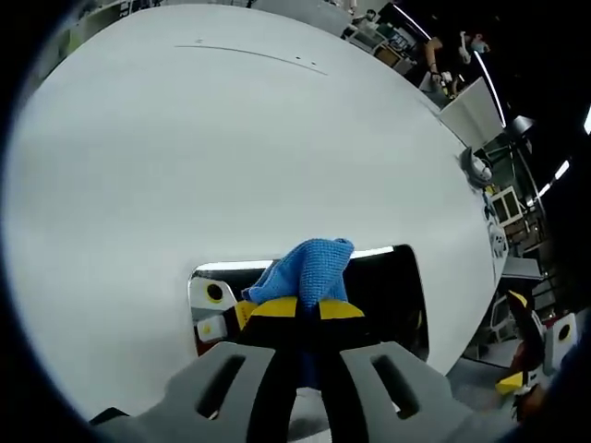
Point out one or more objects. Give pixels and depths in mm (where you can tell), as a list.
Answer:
- mirror [388, 291]
- blue cleaning cloth [307, 268]: 120 mm

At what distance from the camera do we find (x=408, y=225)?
9.13 inches

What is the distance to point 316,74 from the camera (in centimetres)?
30.5

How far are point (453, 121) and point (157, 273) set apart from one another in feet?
4.209

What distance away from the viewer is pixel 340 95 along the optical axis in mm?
299

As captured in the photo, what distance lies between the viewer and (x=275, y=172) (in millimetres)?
172

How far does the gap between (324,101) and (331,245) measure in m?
0.246

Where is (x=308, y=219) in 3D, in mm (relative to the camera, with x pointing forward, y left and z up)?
(169, -5, 1)

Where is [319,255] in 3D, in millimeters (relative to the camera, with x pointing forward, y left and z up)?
(123, -10, -22)

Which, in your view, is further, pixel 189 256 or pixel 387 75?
pixel 387 75

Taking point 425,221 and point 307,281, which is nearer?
point 307,281

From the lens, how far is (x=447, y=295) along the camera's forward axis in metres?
0.226

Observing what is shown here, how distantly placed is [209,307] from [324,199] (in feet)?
0.443

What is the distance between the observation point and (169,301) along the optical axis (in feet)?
0.323

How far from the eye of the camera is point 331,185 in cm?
19.6

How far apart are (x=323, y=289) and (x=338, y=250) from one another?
0.090 ft

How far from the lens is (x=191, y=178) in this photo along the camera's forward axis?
136mm

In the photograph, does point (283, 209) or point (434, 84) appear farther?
point (434, 84)
